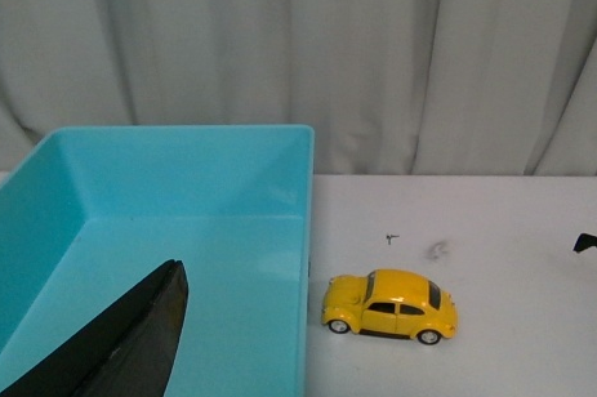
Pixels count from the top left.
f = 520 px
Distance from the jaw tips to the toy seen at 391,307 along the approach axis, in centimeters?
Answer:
The remaining forward travel before the fingers are even with the toy seen at 391,307 is 20.2 centimeters.
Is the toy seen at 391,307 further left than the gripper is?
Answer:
Nope.
